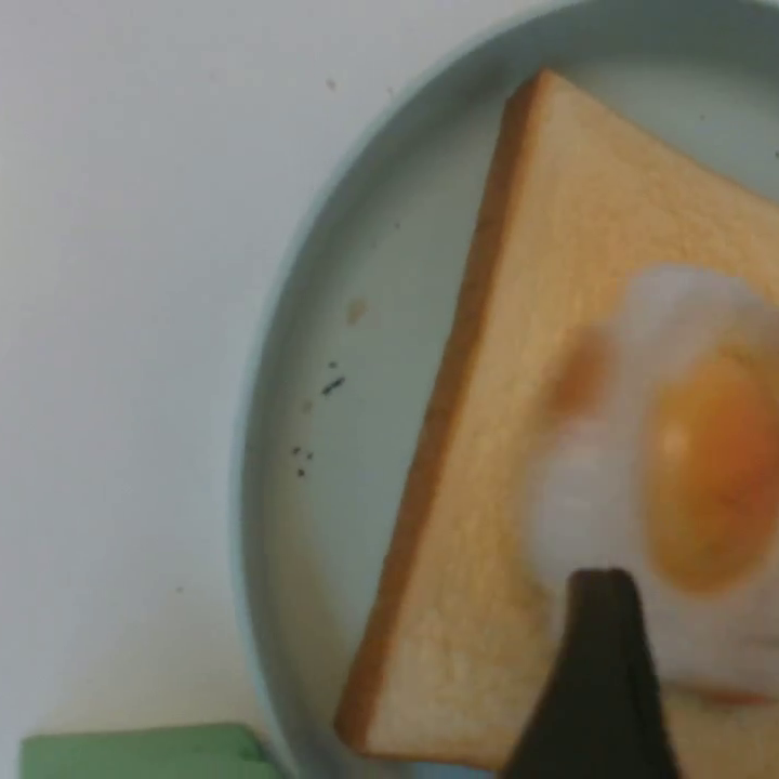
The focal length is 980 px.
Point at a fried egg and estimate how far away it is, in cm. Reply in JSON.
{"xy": [705, 488], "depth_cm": 16.3}
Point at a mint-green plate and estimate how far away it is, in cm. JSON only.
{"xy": [304, 432], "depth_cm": 17.4}
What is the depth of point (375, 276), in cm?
18.1
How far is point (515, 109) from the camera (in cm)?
18.1
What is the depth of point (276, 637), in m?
0.163
